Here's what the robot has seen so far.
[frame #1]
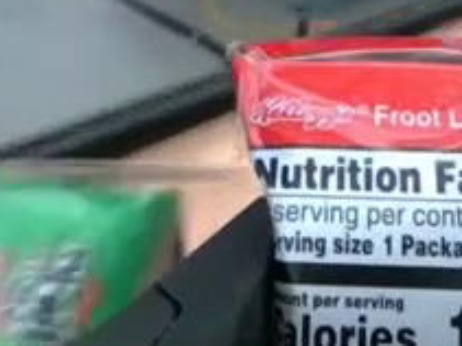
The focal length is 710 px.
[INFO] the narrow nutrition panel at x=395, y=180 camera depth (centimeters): 8
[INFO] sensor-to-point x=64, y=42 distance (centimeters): 247
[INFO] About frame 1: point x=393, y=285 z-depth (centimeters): 8
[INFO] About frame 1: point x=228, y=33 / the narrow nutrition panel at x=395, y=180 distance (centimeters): 251
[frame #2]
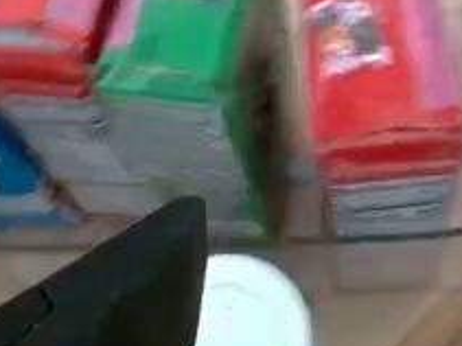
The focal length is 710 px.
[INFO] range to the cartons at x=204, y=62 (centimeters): 20
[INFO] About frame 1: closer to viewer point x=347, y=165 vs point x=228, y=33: point x=347, y=165
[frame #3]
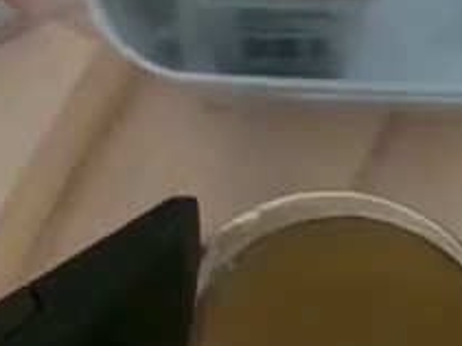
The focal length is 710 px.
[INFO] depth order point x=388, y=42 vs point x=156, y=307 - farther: point x=388, y=42
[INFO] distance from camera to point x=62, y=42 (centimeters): 23
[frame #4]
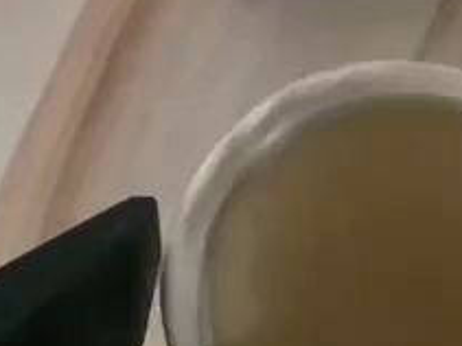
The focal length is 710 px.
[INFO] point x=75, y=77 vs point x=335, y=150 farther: point x=75, y=77
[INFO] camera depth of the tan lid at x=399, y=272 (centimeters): 9
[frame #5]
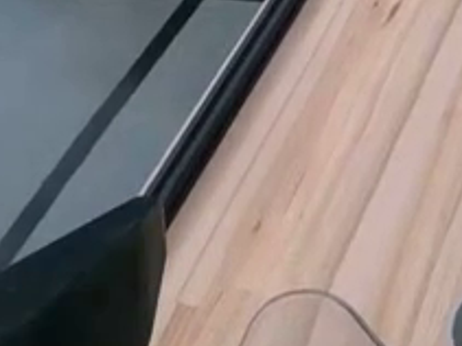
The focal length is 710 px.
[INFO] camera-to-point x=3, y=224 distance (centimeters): 184
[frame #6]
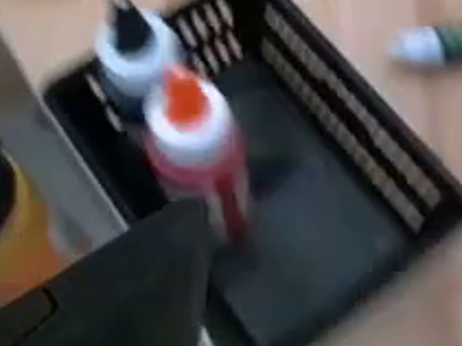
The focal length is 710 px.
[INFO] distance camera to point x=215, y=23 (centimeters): 33
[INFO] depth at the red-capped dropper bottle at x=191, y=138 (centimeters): 24
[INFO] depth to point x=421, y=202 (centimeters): 30
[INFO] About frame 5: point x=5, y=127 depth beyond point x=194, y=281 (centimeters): 160
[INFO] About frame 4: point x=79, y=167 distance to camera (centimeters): 21
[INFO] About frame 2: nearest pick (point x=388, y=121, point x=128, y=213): point x=388, y=121
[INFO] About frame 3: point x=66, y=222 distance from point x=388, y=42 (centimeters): 12
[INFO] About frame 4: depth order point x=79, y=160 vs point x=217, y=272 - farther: point x=79, y=160
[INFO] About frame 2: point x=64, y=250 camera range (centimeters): 31
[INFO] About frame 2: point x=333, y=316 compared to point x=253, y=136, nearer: point x=253, y=136
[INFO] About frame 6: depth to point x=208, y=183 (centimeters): 26
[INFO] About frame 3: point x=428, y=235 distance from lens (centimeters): 11
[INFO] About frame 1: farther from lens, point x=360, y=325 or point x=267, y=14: point x=267, y=14
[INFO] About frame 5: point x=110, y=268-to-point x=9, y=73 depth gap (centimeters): 215
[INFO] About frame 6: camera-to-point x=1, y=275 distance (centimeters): 24
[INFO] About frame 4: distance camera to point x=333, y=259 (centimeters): 9
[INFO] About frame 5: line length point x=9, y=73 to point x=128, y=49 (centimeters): 40
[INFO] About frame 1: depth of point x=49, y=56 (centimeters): 237
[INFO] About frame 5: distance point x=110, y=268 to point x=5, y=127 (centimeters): 209
